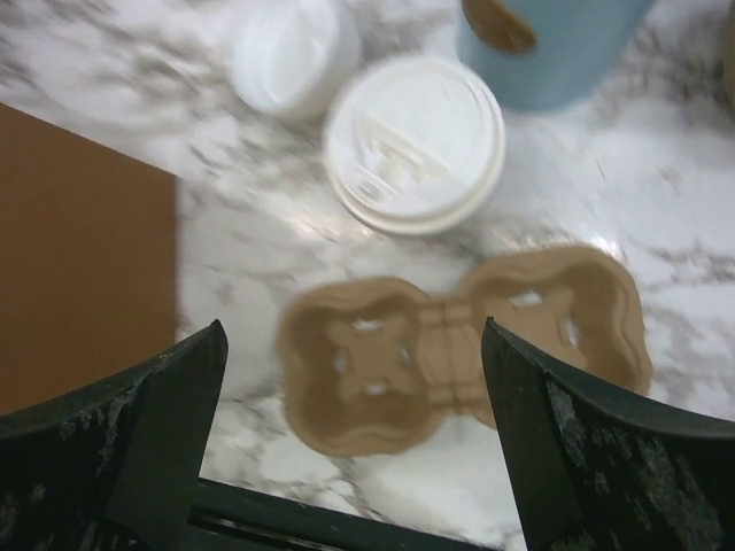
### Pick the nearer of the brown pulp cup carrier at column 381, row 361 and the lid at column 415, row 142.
The lid, by the look of it.

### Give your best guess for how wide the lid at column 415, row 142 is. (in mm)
Roughly 85 millimetres.

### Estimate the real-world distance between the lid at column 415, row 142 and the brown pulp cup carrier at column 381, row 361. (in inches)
6.2 inches or so.

